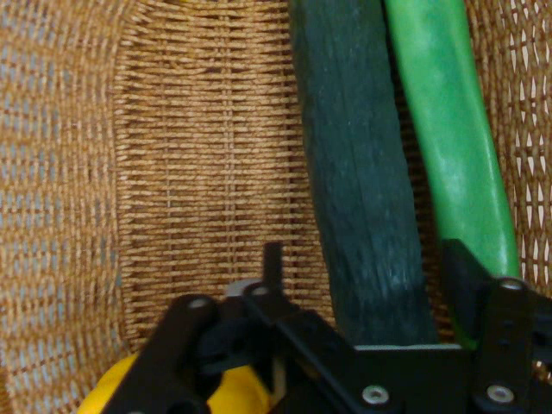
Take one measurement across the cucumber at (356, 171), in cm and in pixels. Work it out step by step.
True span ≈ 3.5 cm
Edges: (310, 179), (405, 163)
Span in the image = √((405 - 310)² + (179 - 163)²) = 96 px
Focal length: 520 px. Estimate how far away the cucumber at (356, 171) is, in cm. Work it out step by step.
Depth = focal length × true span / span in the image = 520 × 3.5 / 96 = 19.0 cm
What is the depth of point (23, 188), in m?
0.23
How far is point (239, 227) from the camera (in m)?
0.24
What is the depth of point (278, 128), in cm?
24.3
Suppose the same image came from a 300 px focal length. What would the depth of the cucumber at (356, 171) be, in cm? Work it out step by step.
Depth = focal length × true span / span in the image = 300 × 3.5 / 96 = 10.9 cm
